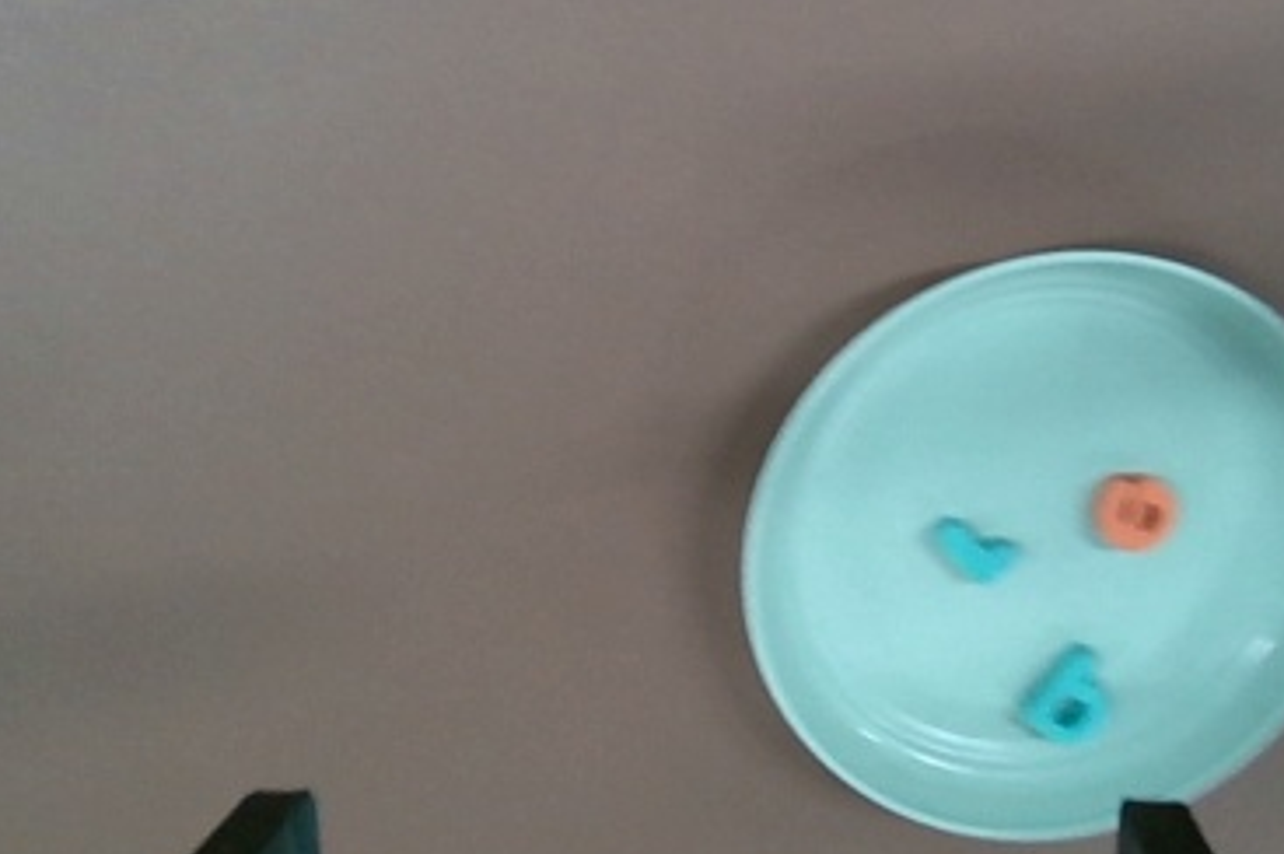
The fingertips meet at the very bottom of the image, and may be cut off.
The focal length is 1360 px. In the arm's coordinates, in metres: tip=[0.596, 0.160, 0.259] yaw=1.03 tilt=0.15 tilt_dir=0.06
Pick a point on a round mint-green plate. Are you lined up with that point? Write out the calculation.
Round mint-green plate: at (900, 442)
Where the gripper would land: (700, 331)
Gap right in the image ≈ 0.061 m
Gap up in the image ≈ -0.037 m
Image right, in the arm's axes = (cos(yaw), sin(yaw)) = (cos(1.03), sin(1.03)) = (0.515, 0.857)
Image up, in the arm's axes = (-sin(yaw), cos(yaw)) = (-0.857, 0.515)
Move = gap right · image right + gap up · image up = 0.061 · (0.515, 0.857) + (-0.037) · (-0.857, 0.515) = (0.063, 0.033) m
Target = tip + move = (0.596, 0.160) + (0.063, 0.033) = (0.659, 0.193) m
Length of the move = √(0.063² + 0.033²) = 0.071 m
Lined up (within 0.02 m)? 0.071 ≥ 0.02, so no
